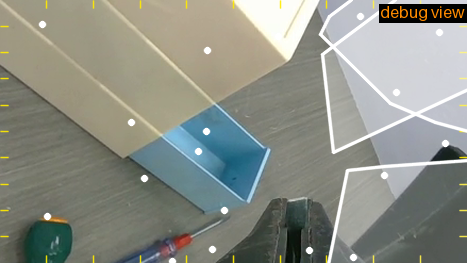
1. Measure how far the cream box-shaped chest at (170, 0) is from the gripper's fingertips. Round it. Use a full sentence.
The straight-line distance between the gripper tips and the cream box-shaped chest at (170, 0) is 17 cm.
